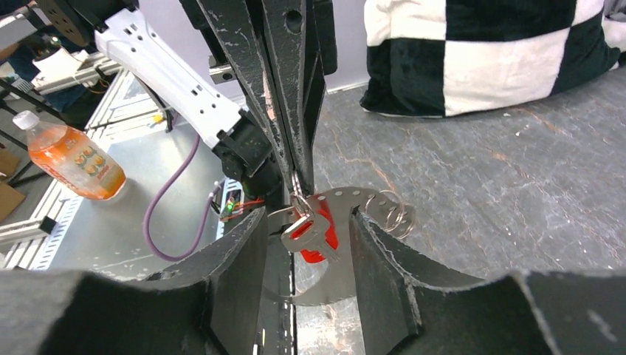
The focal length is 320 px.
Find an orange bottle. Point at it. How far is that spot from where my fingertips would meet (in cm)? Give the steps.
Where the fingertips would meet: pixel (308, 214), depth ≈ 15.0 cm
Orange bottle: pixel (63, 151), depth ≈ 55.8 cm
Forward = object depth - fingertip depth = 55.8 - 15.0 = 40.8 cm
Right of the fingertips ≈ -43.5 cm
Down from the fingertips ≈ -6.4 cm
Distance = sqrt(forward^2 + right^2 + down^2) = sqrt(40.8^2 + (-43.5)^2 + (-6.4)^2) = 60.0 cm
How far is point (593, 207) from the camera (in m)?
0.40
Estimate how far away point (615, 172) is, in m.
0.42
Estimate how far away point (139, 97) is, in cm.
91.4
